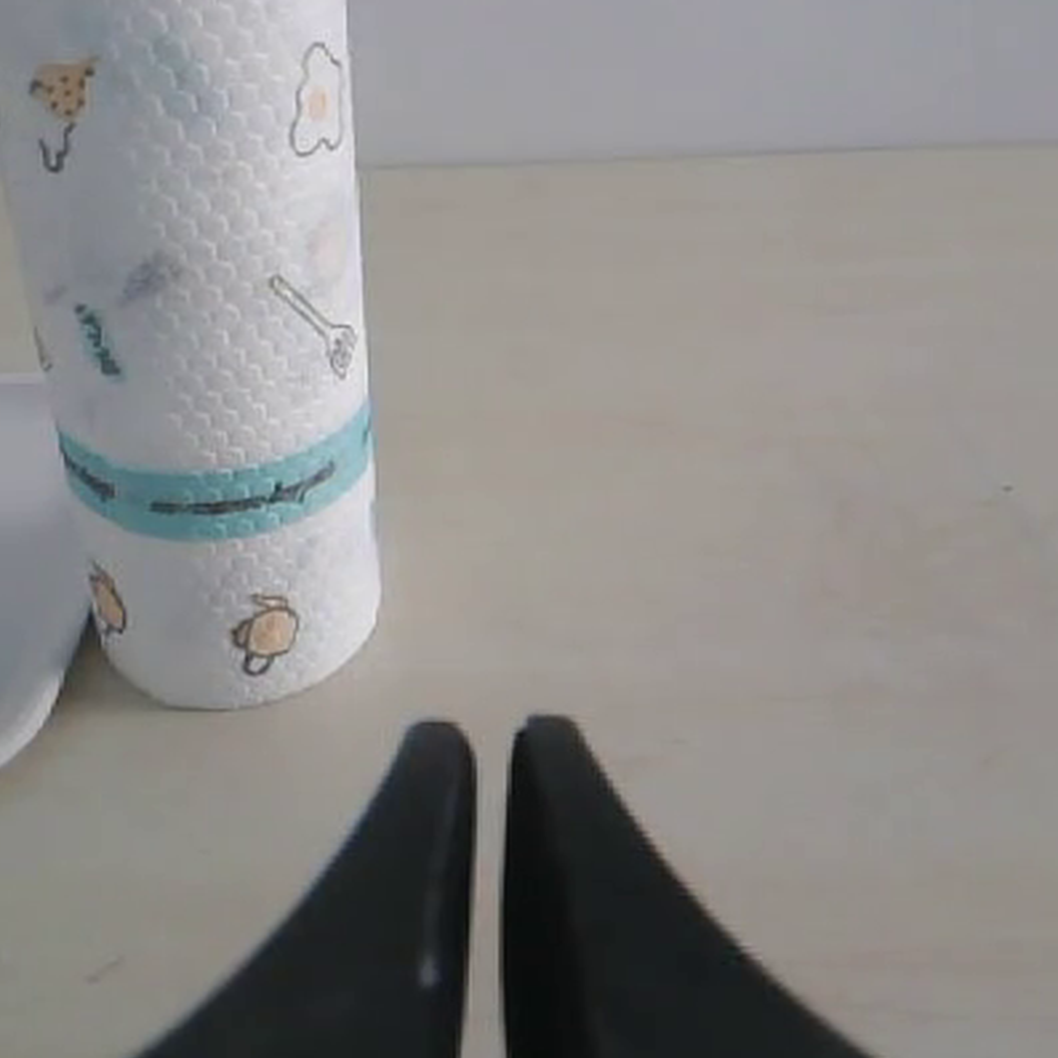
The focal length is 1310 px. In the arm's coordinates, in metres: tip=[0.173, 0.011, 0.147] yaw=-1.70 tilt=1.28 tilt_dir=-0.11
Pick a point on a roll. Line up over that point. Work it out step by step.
Roll: pixel (190, 278)
Where the gripper would land: below the picture
Error right in the picture ≈ -0.070 m
Error up in the picture ≈ 0.184 m
Picture right, in the arm's axes = (cos(yaw), sin(yaw)) = (cos(-1.70), sin(-1.70)) = (-0.129, -0.992)
Picture up, in the arm's axes = (-sin(yaw), cos(yaw)) = (0.992, -0.129)
Move = error right × picture right + error up × picture up = -0.070 × (-0.129, -0.992) + 0.184 × (0.992, -0.129) = (0.192, 0.046) m
Goal = tip + move = (0.173, 0.011) + (0.192, 0.046) = (0.365, 0.057) m
Distance to move = √(0.192² + 0.046²) = 0.197 m
Lined up already (within 0.02 m)? 0.197 ≥ 0.02, so no
